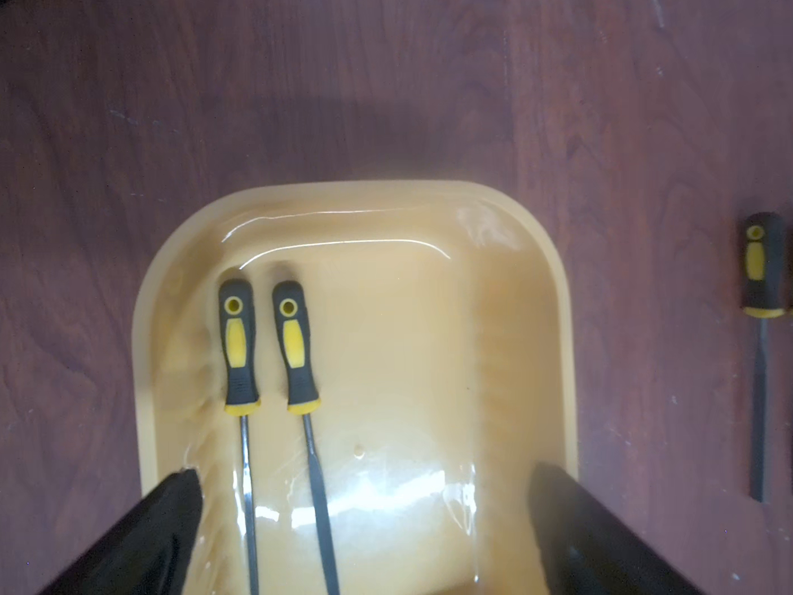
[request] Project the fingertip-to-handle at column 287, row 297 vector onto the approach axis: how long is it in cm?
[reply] 9.9 cm.
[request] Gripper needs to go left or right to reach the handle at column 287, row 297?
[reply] Left.
